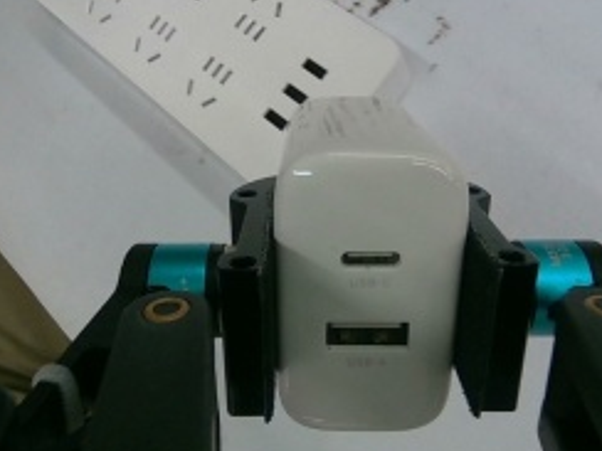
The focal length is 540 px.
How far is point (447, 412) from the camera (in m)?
0.217
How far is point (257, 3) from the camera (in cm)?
25.1
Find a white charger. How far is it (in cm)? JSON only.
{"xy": [373, 188], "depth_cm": 8.1}
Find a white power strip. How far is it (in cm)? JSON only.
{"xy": [228, 40], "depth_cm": 25.3}
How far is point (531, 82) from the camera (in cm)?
23.1
